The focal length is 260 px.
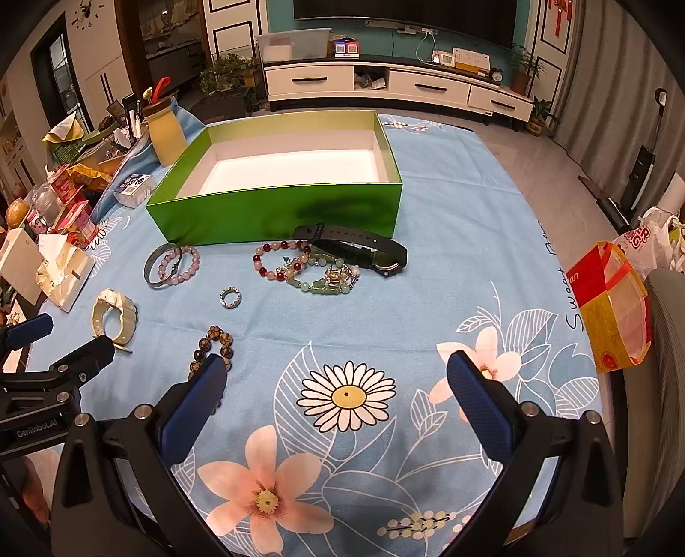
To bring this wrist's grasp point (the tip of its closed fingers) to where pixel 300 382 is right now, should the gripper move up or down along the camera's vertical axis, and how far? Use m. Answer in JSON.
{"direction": "down", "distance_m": 0.046}

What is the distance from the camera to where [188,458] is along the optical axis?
0.505 ft

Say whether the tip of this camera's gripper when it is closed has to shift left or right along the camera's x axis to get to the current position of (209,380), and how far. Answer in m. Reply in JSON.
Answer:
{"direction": "left", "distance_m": 0.052}

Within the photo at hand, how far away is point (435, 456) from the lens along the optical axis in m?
0.159

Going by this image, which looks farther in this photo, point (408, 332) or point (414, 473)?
point (408, 332)

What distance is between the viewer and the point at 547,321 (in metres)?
0.218

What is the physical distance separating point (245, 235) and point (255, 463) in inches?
8.86

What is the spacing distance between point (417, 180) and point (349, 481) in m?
0.367

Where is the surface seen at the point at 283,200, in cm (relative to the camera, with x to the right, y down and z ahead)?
(-5.2, -7.4, 23.7)

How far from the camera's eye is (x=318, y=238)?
240 millimetres

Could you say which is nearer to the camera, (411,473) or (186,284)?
(411,473)

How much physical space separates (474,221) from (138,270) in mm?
437

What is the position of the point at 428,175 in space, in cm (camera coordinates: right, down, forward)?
(13.5, -15.6, 35.9)

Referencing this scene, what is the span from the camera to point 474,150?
420 mm

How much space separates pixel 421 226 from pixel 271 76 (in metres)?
1.765

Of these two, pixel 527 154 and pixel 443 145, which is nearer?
pixel 443 145

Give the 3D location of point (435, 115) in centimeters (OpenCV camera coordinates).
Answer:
(72.0, -121.9, 158.9)

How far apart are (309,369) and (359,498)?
114mm

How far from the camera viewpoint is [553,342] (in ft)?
0.669

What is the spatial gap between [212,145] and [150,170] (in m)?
0.182

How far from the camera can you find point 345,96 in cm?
149.7

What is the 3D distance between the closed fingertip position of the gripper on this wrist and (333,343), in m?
0.091

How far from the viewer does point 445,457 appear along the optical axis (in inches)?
6.23

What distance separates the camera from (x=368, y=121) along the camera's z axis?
0.348 meters

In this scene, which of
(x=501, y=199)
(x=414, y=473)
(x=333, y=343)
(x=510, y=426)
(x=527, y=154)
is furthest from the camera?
(x=527, y=154)

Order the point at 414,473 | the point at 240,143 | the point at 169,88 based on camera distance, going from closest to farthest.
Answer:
the point at 414,473, the point at 240,143, the point at 169,88

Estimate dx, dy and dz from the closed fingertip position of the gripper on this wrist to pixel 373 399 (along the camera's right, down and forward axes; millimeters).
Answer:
(26, 58, 61)
